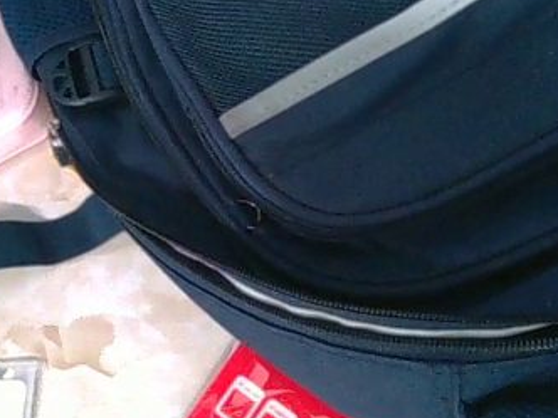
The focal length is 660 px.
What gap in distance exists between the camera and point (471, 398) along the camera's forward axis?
8.19 inches

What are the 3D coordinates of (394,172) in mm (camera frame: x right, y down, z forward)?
(36, -12, 210)

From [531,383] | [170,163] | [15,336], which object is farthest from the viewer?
[15,336]

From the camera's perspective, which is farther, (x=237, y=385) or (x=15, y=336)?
(x=15, y=336)

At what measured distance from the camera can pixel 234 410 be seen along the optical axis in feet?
0.91

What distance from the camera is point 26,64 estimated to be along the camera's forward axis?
306 mm

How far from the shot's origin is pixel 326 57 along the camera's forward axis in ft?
0.71

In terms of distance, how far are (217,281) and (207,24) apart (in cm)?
9.3

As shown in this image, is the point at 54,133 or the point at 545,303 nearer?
the point at 545,303

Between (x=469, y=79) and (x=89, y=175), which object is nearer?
(x=469, y=79)

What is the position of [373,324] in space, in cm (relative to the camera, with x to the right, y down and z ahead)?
(2.8, 3.4, 19.8)

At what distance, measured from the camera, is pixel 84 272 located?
1.066 feet

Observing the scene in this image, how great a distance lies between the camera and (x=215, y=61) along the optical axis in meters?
0.23

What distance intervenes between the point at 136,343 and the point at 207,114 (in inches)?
5.20

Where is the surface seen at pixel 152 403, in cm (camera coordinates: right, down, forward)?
(-5.8, 8.8, 29.8)

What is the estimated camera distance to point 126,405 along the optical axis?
0.988 ft

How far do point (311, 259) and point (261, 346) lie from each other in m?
0.04

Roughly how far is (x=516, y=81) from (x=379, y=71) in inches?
1.67

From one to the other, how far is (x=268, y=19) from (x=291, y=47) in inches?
0.70

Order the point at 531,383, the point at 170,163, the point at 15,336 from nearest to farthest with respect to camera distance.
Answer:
the point at 531,383
the point at 170,163
the point at 15,336

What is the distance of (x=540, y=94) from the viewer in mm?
205

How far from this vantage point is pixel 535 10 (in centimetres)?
20.7

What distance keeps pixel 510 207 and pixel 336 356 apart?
0.239ft
